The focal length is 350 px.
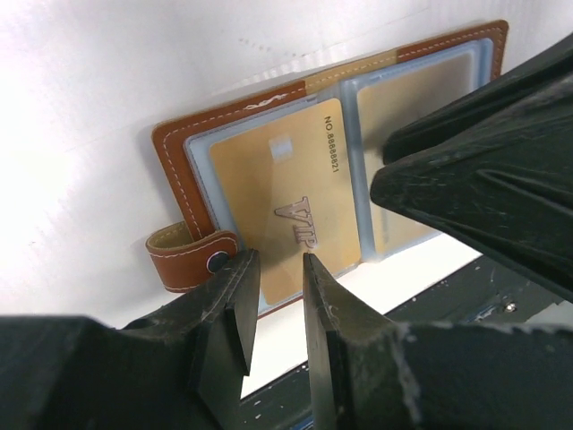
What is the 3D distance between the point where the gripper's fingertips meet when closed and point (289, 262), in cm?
1.3

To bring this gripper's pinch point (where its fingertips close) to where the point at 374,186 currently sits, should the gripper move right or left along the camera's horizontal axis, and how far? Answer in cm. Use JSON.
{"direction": "right", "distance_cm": 3.4}

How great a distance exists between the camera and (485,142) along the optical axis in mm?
98

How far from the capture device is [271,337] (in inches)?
7.60

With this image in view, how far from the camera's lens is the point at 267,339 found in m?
0.19

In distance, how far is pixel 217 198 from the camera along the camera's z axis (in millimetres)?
131

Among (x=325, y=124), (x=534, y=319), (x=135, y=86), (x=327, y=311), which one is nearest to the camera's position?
(x=327, y=311)

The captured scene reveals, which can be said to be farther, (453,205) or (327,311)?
(453,205)

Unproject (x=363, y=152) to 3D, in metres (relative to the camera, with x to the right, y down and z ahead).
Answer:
(0.031, -0.028, 0.147)

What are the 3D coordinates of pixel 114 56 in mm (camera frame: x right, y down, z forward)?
(-53, -48, 104)

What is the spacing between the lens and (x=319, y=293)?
9.5cm

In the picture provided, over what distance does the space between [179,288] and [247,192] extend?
4.5cm

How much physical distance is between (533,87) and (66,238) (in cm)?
16.5

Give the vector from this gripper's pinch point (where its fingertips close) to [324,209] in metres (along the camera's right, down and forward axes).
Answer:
(0.019, -0.020, 0.004)

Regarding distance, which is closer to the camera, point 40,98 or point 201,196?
point 40,98

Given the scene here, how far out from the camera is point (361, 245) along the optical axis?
17.3cm

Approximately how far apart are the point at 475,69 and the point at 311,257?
4.36 inches

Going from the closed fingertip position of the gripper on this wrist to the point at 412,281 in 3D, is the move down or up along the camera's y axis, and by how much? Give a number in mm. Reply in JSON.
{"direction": "down", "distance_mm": 25}

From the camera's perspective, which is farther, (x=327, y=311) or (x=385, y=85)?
(x=385, y=85)

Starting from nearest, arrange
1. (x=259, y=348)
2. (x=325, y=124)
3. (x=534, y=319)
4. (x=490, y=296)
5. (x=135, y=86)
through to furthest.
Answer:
(x=135, y=86)
(x=325, y=124)
(x=259, y=348)
(x=490, y=296)
(x=534, y=319)

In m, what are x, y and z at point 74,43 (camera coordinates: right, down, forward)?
(-0.061, -0.050, 0.099)

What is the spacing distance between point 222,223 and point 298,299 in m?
0.06

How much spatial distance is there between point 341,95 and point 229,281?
81 millimetres

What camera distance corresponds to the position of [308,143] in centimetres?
13.6

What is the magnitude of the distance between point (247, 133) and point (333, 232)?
0.06 m

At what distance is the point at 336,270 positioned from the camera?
0.17 metres

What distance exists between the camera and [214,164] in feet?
0.41
